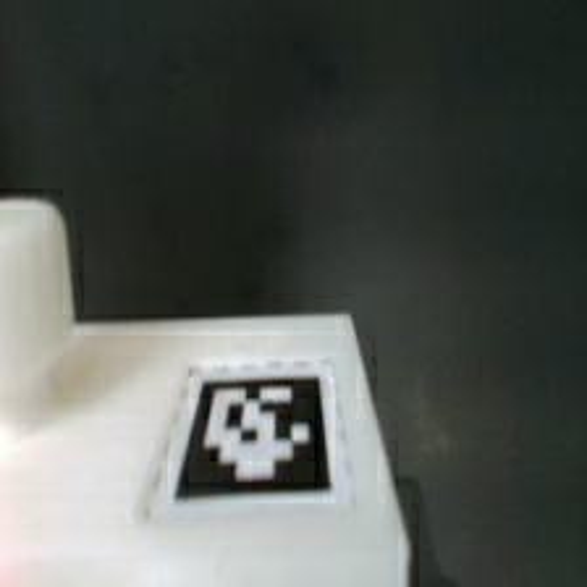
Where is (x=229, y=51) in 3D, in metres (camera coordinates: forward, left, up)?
(0.120, 0.020, 0.039)

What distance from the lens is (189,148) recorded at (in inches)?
4.96

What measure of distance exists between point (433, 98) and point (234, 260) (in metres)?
0.07

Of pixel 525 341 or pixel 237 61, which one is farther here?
pixel 525 341

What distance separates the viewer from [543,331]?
0.468 ft

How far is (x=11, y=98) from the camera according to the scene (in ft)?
0.40

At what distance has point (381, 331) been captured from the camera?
0.462 feet

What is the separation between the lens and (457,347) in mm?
143

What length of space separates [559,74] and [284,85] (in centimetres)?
8.3

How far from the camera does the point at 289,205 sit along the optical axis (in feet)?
0.43

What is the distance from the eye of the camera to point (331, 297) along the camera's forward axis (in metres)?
0.14

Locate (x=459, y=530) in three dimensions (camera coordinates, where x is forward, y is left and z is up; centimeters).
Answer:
(16.0, -6.2, -5.2)

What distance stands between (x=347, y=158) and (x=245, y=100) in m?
0.03

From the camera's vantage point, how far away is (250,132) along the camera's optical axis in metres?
0.12

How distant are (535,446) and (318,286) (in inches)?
3.48

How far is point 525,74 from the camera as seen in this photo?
124mm

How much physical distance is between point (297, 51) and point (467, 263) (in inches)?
2.66

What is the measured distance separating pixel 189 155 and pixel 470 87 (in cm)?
8.5

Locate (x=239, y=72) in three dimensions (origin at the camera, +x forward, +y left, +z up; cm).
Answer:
(12.2, 1.7, 3.6)

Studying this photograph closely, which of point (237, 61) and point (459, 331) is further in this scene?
point (459, 331)
